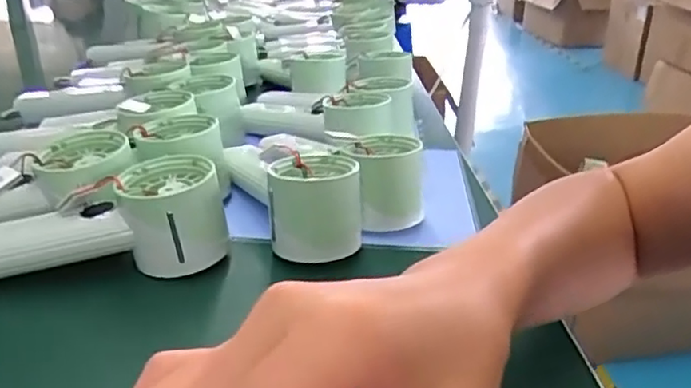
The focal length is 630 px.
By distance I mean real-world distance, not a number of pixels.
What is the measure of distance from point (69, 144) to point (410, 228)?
0.255m

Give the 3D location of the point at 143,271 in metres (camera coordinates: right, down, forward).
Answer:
(-0.130, 0.050, 0.424)

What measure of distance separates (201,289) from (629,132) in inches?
62.33

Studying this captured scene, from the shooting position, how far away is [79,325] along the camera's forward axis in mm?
421

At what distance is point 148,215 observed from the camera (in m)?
0.396

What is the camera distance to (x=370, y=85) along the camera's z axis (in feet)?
2.119

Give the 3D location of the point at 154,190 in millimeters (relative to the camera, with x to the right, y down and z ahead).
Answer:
(-125, -2, 430)

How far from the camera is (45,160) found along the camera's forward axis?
17.90 inches

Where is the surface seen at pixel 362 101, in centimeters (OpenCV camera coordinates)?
(1.6, -8.6, 58.8)

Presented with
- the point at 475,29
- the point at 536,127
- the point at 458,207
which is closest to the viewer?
the point at 458,207

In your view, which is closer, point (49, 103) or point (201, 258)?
point (201, 258)

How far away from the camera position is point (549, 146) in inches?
64.94

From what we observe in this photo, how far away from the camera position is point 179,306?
1.412 feet

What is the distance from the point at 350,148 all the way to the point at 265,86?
379 millimetres

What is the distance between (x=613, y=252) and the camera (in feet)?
1.103

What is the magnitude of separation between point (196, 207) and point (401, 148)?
0.179 meters

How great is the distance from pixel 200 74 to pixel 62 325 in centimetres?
29.6

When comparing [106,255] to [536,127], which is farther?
[536,127]

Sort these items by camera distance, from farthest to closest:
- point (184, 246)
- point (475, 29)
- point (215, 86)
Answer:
point (475, 29) → point (215, 86) → point (184, 246)

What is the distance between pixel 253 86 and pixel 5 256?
45.9 centimetres

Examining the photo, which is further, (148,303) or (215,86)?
(215,86)

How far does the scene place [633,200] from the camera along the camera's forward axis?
0.358 m

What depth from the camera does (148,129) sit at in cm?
51.4
